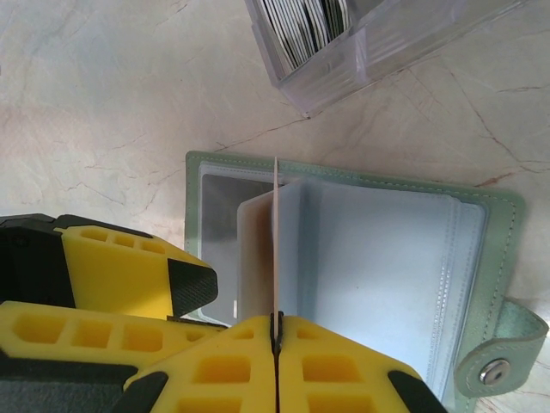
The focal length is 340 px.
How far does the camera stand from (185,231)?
8.68 inches

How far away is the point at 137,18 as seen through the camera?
0.677ft

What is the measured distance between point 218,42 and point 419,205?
5.05 inches

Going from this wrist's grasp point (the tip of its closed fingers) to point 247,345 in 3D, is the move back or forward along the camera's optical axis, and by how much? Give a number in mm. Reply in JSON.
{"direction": "back", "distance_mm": 20}

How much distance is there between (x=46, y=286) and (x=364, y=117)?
0.143 metres

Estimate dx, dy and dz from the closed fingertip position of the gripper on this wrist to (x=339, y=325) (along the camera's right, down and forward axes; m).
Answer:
(0.031, 0.020, 0.065)

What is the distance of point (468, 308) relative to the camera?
0.129 metres

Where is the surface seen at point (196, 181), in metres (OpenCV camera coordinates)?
(-0.045, -0.016, 0.206)

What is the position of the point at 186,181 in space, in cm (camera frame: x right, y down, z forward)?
(-5.3, -1.7, 21.1)

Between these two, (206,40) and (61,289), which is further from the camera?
(206,40)

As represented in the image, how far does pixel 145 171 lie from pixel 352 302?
16.2 cm

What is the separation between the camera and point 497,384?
11.9cm

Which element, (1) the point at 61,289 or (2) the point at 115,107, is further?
(2) the point at 115,107

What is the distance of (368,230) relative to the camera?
0.472ft

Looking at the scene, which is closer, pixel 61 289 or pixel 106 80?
pixel 61 289

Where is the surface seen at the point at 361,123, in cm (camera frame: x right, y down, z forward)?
(3.8, -3.6, 14.2)

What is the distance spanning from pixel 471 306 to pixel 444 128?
6.9 cm

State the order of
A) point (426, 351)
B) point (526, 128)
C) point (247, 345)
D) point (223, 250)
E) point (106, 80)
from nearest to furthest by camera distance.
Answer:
point (247, 345), point (526, 128), point (426, 351), point (223, 250), point (106, 80)

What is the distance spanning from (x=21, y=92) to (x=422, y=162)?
0.355 m

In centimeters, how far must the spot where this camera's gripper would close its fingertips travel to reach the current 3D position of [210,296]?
6.3

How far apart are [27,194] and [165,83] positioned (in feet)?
0.829

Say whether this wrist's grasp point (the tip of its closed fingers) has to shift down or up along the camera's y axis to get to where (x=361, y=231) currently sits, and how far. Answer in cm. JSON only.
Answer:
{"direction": "up", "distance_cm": 2.5}

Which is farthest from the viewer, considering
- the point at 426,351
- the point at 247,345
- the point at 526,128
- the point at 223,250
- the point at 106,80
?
the point at 106,80

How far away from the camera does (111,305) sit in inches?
5.42

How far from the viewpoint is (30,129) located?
318 millimetres

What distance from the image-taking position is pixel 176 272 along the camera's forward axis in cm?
14.1

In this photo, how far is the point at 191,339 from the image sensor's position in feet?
0.311
